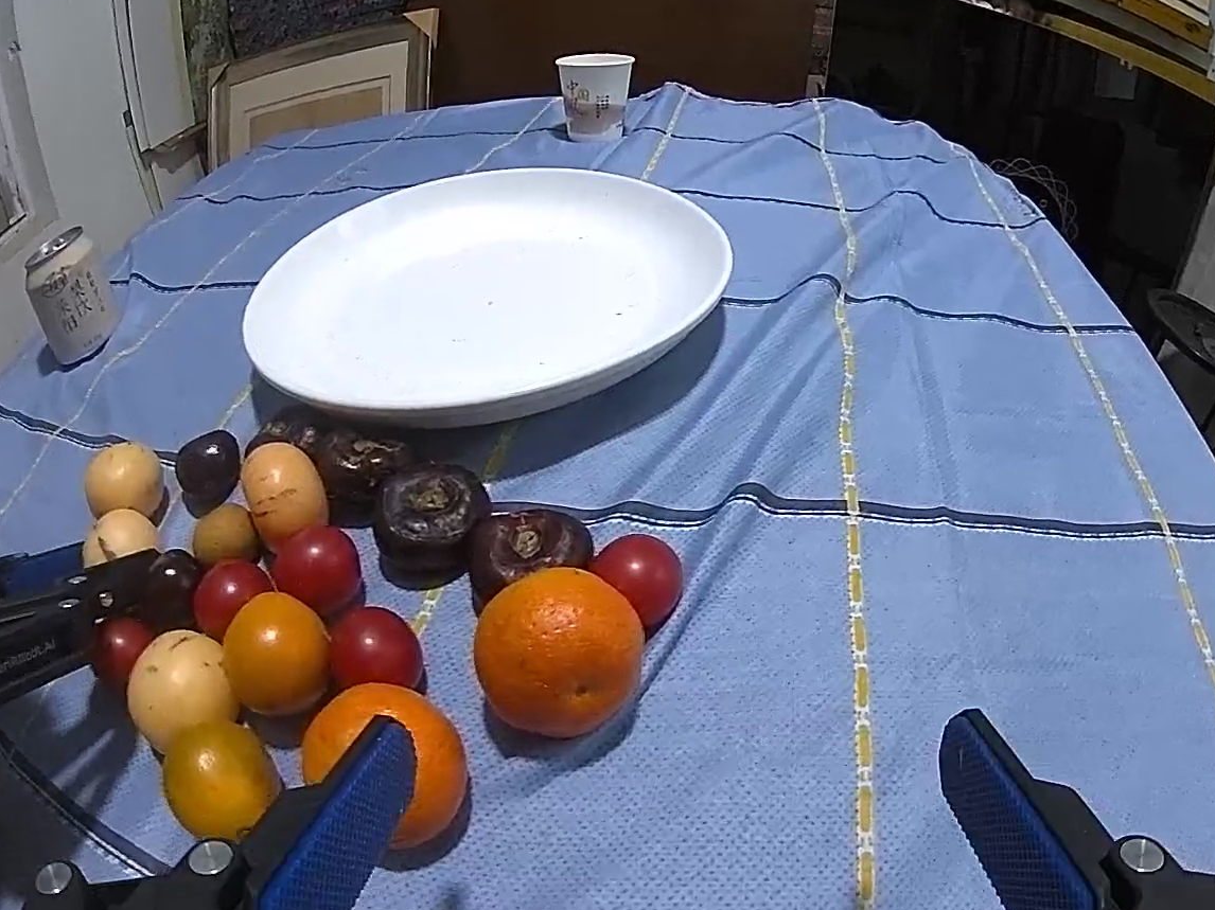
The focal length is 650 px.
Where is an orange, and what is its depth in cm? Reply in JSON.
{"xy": [557, 653], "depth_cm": 16.4}
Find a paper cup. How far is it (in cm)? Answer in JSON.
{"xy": [592, 78], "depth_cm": 48.4}
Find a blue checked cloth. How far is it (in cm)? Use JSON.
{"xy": [921, 476], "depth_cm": 26.2}
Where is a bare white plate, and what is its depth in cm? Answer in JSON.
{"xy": [509, 293], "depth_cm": 32.8}
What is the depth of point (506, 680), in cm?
16.5
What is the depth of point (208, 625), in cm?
17.7
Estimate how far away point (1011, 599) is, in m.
0.22
